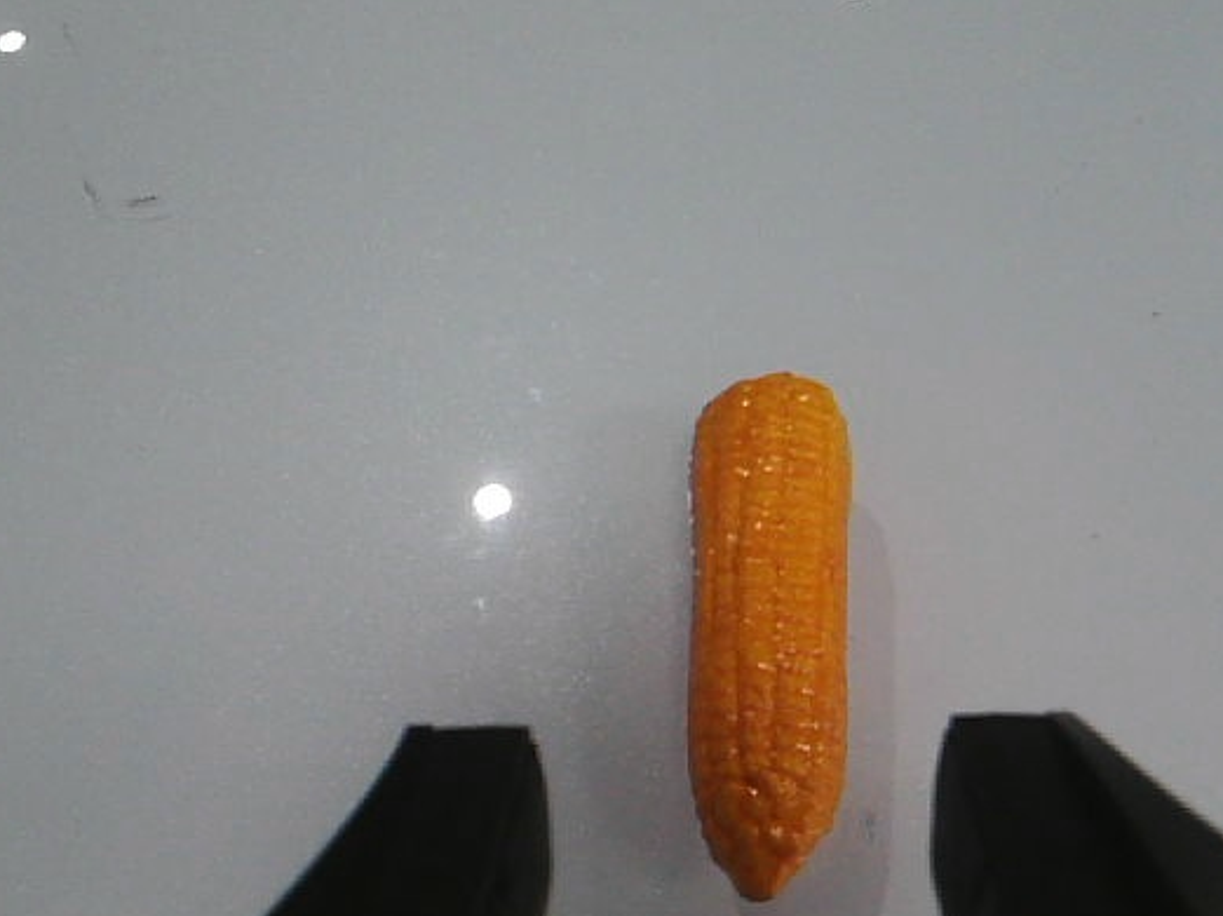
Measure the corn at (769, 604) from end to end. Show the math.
Physical span ≈ 13.4 cm
Opposite edges: (764, 898), (773, 374)
Apparent span = √((773 − 764)² + (898 − 374)²) = 524 px
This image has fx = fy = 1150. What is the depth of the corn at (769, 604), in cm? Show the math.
Distance from the camera = focal length × physical span ÷ apparent span = 1150 × 13.4 ÷ 524 = 29.4 cm
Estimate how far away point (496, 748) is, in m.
0.103
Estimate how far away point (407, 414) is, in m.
0.363
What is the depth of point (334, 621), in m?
0.329
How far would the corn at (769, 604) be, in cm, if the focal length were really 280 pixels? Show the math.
Distance from the camera = focal length × physical span ÷ apparent span = 280 × 13.4 ÷ 524 = 7.2 cm
